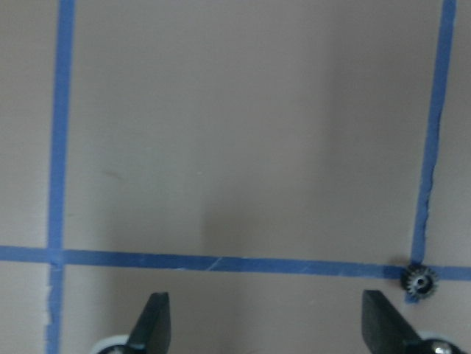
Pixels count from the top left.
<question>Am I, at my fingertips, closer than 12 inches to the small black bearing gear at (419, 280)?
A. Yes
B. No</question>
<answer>A. Yes</answer>
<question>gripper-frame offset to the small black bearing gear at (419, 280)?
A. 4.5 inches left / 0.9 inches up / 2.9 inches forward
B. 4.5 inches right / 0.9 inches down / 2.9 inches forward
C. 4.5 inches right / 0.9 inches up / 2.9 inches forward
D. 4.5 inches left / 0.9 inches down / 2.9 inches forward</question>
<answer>B. 4.5 inches right / 0.9 inches down / 2.9 inches forward</answer>
